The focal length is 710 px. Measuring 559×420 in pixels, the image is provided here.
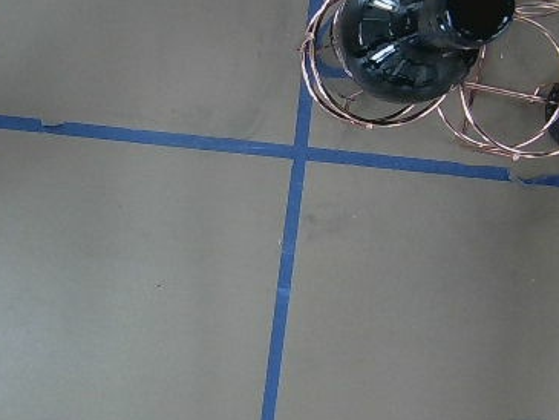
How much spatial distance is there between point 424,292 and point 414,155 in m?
0.101

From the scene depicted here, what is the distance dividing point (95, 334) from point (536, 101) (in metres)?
0.363

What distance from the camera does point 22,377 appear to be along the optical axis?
53.1cm

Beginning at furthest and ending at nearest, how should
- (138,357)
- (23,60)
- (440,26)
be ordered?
(138,357) → (23,60) → (440,26)

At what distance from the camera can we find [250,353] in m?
0.536

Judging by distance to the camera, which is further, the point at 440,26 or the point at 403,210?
the point at 403,210

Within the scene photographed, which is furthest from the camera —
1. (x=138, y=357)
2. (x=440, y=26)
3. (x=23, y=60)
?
(x=138, y=357)

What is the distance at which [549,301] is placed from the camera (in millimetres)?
542

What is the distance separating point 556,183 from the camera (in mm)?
530

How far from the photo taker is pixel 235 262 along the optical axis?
526mm

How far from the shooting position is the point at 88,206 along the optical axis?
51.5 cm

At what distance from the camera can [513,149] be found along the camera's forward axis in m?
0.455

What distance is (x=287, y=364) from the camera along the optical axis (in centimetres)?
53.9

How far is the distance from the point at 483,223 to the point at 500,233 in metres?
0.015

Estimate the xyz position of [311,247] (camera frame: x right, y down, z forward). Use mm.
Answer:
(23, 27, 527)

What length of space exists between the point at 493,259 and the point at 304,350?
0.154 metres

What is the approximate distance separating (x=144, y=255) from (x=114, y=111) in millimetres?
108

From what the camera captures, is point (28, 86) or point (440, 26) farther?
point (28, 86)

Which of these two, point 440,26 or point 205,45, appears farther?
point 205,45

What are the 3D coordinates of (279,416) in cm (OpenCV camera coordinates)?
(0.0, 15.5, 54.4)

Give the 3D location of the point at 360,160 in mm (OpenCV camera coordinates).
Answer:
(59, -36, 521)

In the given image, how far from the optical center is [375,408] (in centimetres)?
54.7

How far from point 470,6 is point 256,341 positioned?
335mm
